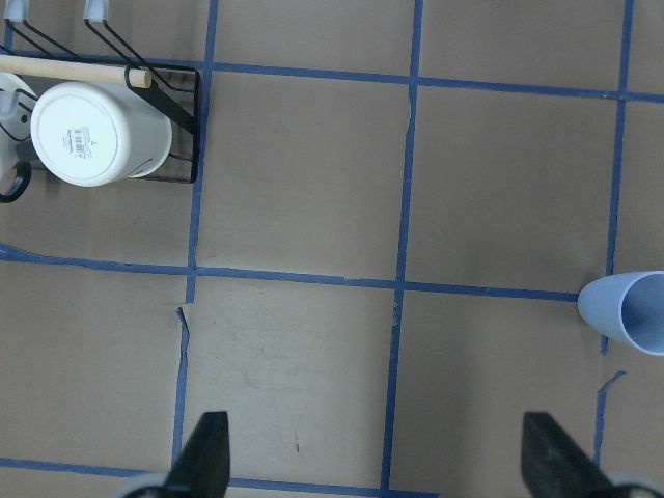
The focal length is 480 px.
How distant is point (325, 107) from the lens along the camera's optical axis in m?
0.563

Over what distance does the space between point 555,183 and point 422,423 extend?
0.319 meters

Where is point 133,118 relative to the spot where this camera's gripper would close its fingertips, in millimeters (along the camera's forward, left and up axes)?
(256, 187, 172)

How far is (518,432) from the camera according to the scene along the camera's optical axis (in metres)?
0.554

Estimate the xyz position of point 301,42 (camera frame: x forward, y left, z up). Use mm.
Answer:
(565, 39, 245)

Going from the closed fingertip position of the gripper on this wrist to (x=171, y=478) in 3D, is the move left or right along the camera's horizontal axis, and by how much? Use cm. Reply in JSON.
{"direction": "left", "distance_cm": 5.0}

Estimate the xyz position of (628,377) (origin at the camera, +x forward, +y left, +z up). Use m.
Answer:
(0.555, -0.339, -0.146)

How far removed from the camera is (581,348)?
21.87 inches

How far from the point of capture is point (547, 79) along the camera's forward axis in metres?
0.562

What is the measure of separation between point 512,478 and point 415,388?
15.1cm

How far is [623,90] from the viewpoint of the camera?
1.842 ft

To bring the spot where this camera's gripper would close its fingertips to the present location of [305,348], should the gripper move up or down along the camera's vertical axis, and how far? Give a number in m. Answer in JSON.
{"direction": "down", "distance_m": 0.055}

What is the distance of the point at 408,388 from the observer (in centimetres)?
55.5

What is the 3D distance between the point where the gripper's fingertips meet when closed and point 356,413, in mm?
415

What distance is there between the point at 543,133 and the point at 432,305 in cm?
23.9

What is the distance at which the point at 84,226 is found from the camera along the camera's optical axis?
56.1 cm

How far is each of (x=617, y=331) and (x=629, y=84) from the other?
11.75 inches

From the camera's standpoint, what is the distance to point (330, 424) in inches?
21.83

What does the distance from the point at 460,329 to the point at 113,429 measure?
1.368 feet

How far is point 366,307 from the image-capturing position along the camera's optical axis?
557mm

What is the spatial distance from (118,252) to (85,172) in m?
0.166

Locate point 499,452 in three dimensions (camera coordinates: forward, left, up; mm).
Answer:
(553, -190, -232)
